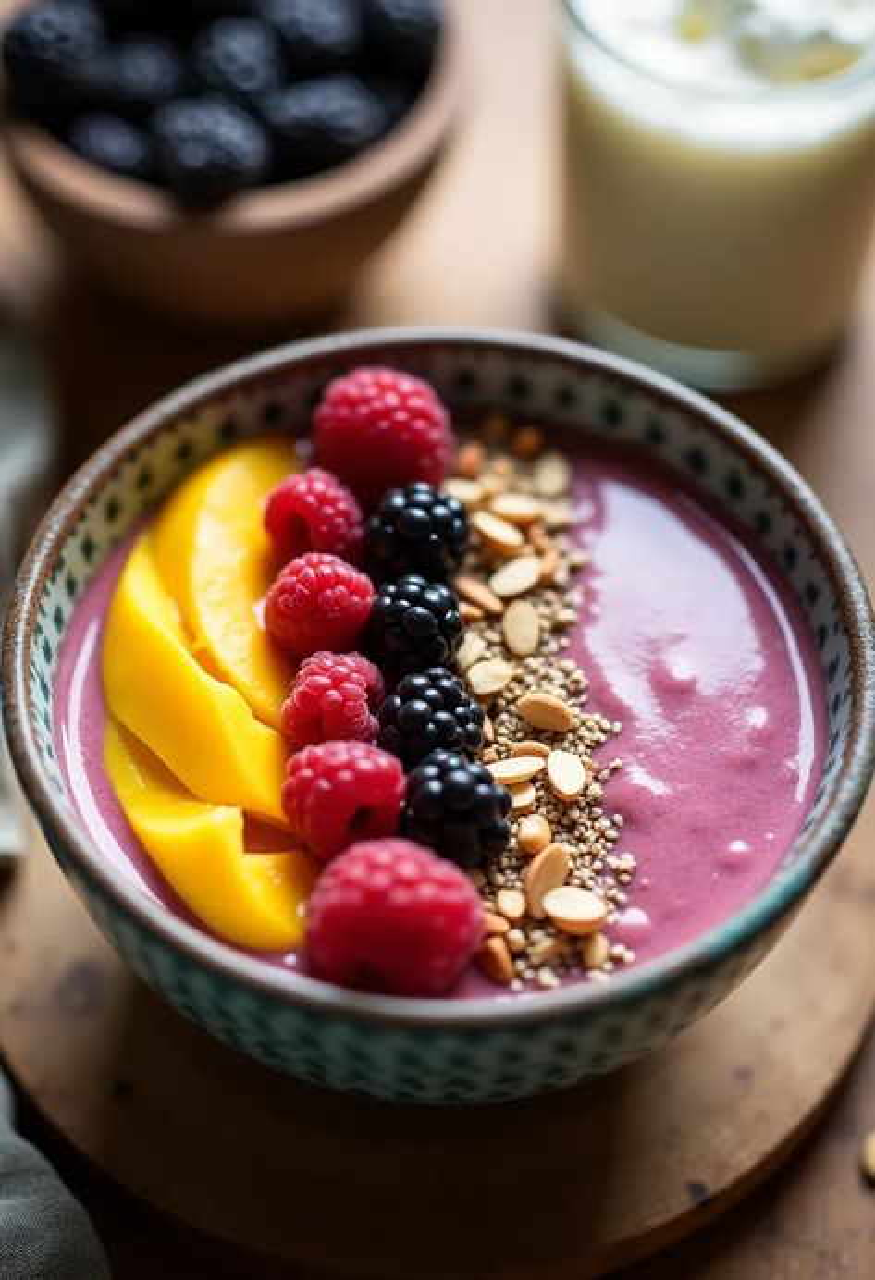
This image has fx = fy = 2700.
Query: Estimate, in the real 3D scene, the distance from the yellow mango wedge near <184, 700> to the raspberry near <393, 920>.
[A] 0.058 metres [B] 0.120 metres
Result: A
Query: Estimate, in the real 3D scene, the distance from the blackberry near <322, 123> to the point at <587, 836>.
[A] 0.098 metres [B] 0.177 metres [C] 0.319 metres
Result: B
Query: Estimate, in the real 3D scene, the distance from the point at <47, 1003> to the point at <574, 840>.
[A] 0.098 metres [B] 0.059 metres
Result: A
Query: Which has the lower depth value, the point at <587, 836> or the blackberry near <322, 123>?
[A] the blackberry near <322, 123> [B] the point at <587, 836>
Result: B
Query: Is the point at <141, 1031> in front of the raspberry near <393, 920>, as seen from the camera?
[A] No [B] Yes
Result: A
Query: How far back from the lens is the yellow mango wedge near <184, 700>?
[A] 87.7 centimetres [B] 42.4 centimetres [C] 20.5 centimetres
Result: B
